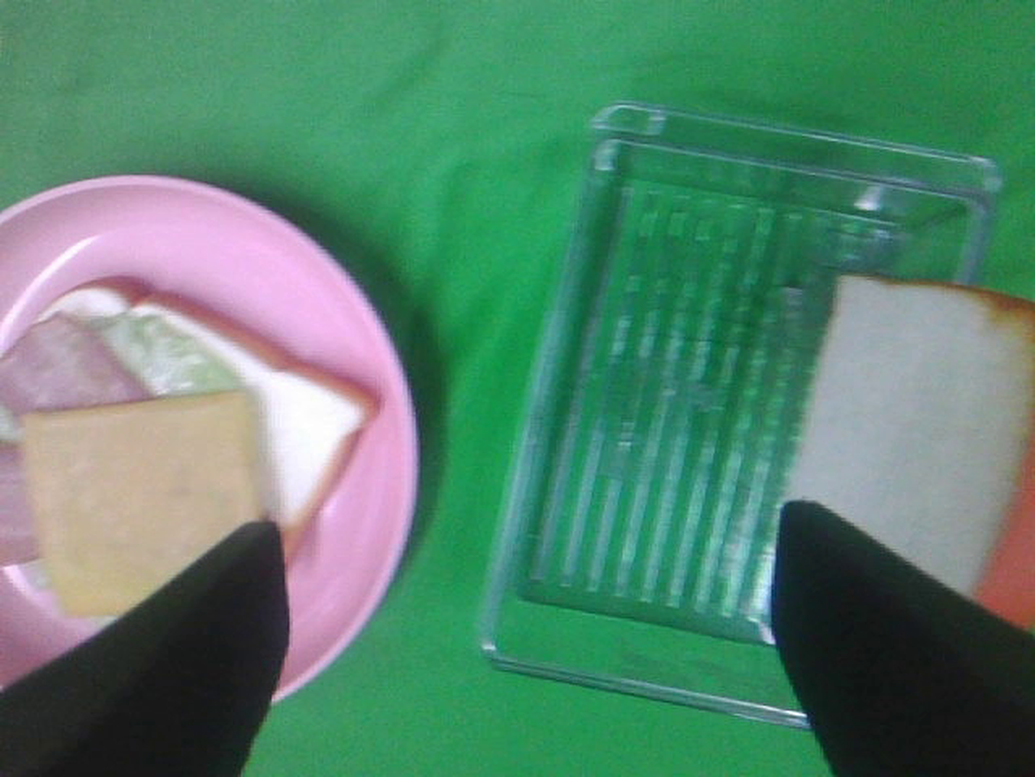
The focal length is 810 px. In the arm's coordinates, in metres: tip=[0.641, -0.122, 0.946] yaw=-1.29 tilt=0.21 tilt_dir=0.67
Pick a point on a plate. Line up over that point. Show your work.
Plate: at (188, 238)
Spot straight below the gripper: (546, 352)
Error right in the picture ~ -0.143 m
Error up in the picture ~ 0.042 m
Picture right, in the arm's axes = (cos(yaw), sin(yaw)) = (cos(-1.29), sin(-1.29)) = (0.277, -0.961)
Picture up, in the arm's axes = (-sin(yaw), cos(yaw)) = (0.961, 0.277)
Move = error right * picture right + error up * picture up = -0.143 * (0.277, -0.961) + 0.042 * (0.961, 0.277) = (0.001, 0.149) m
New position = tip + move = (0.641, -0.122) + (0.001, 0.149) = (0.642, 0.027) m
Distance to move = sqrt(0.001**2 + 0.149**2) = 0.149 m
Lined up before moving (within 0.02 m)? 0.149 >= 0.02, so no
